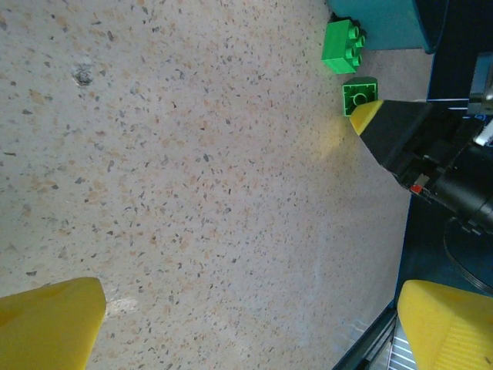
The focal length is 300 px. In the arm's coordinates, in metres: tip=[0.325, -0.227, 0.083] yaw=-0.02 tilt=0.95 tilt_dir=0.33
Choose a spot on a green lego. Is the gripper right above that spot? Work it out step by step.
Green lego: pixel (344, 40)
Where the gripper would land: (127, 241)
Error right in the image ≈ 0.182 m
Error up in the image ≈ 0.121 m
Image right, in the arm's axes = (cos(yaw), sin(yaw)) = (cos(-0.02), sin(-0.02)) = (1.000, -0.020)
Image up, in the arm's axes = (-sin(yaw), cos(yaw)) = (0.020, 1.000)
Move = error right × image right + error up × image up = 0.182 × (1.000, -0.020) + 0.121 × (0.020, 1.000) = (0.184, 0.117) m
Goal = tip + move = (0.325, -0.227) + (0.184, 0.117) = (0.509, -0.110) m
Distance to move = √(0.184² + 0.117²) = 0.218 m
Lined up (within 0.02 m)? 0.218 ≥ 0.02, so no
